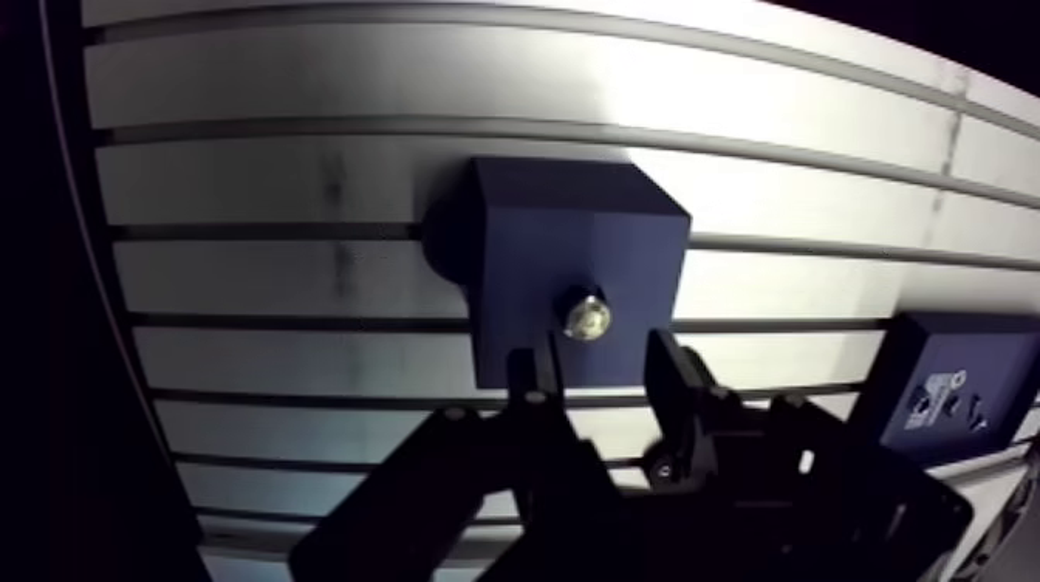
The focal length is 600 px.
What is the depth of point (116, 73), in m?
0.219
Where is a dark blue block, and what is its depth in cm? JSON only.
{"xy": [582, 225], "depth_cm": 20.3}
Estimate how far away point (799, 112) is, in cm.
25.8
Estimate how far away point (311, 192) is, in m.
0.258
